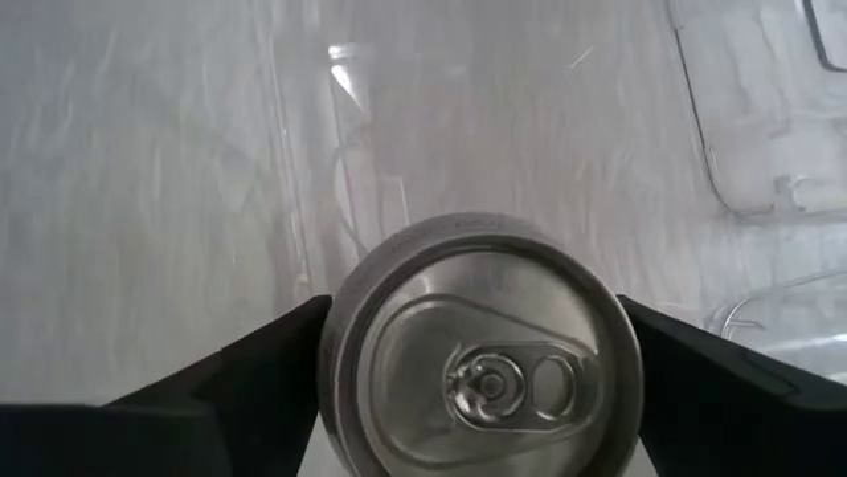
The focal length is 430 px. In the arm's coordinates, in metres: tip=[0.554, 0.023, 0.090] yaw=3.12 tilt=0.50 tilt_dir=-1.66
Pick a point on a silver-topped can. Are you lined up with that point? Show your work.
Silver-topped can: pixel (481, 383)
Going straight down, the gripper lands at: (474, 313)
Offset right in the picture: about -0.003 m
Offset up in the picture: about -0.011 m
Picture right, in the arm's axes = (cos(yaw), sin(yaw)) = (cos(3.12), sin(3.12)) = (-1.000, 0.022)
Picture up, in the arm's axes = (-sin(yaw), cos(yaw)) = (-0.022, -1.000)
Move = offset right * picture right + offset up * picture up = -0.003 * (-1.000, 0.022) + (-0.011) * (-0.022, -1.000) = (0.003, 0.011) m
New position = tip + move = (0.554, 0.023) + (0.003, 0.011) = (0.557, 0.034) m
Distance to move = sqrt(0.003^2 + 0.011^2) = 0.011 m
Lined up (within 0.02 m)? 0.011 < 0.02, so yes
